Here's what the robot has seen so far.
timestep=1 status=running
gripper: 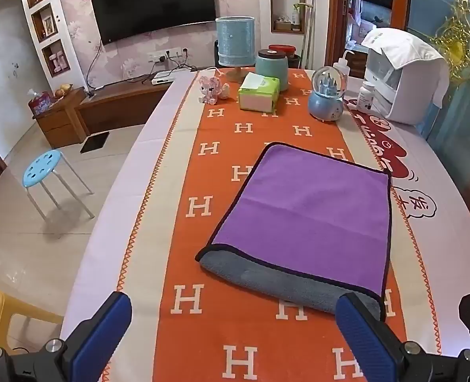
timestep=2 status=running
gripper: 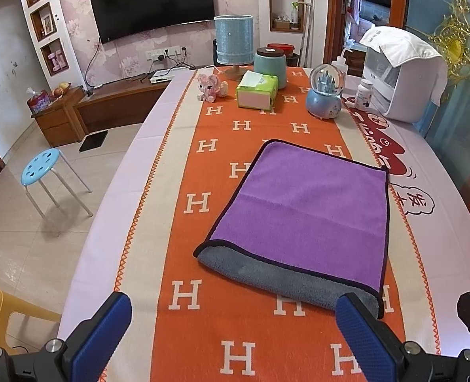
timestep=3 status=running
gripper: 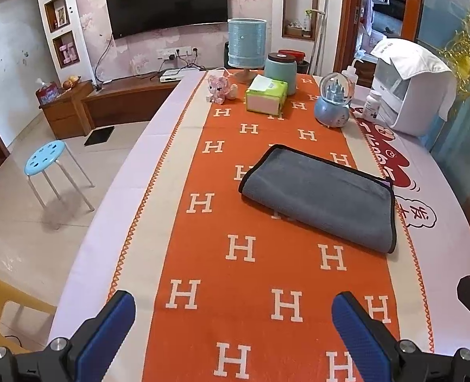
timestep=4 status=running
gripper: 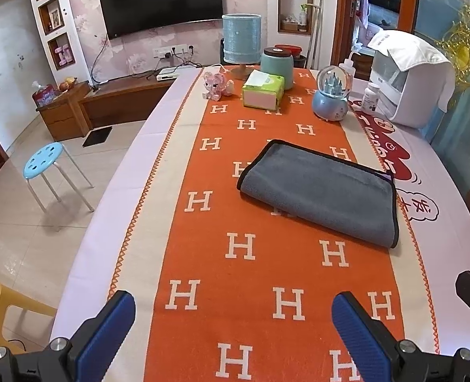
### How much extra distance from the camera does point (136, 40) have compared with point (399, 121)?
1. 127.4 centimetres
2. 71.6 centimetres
1

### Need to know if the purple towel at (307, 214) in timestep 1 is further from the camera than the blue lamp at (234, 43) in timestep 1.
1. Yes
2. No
2

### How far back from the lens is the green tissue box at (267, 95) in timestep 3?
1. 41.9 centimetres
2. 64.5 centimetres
2

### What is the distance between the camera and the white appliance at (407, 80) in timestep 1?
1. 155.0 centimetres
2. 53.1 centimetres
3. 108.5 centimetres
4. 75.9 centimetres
2

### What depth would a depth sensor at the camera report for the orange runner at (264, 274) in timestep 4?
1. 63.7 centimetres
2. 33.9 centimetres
2

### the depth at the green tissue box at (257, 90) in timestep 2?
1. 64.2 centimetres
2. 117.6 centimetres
1

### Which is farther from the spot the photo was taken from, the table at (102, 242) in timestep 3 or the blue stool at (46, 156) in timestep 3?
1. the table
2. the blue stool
2

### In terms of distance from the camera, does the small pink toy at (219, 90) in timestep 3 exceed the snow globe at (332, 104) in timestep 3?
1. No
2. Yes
2

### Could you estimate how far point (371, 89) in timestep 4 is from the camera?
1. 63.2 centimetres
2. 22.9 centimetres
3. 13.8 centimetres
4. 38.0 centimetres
1

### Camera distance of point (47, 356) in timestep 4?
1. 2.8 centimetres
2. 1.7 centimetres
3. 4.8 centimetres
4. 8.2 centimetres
3

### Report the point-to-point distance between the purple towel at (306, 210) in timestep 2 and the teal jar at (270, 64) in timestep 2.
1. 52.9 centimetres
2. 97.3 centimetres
1

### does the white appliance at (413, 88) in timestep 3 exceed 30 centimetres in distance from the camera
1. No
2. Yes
2

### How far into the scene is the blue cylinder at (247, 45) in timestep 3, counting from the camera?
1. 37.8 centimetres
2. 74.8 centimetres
2

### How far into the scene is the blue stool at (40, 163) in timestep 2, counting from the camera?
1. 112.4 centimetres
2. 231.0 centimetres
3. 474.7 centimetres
1

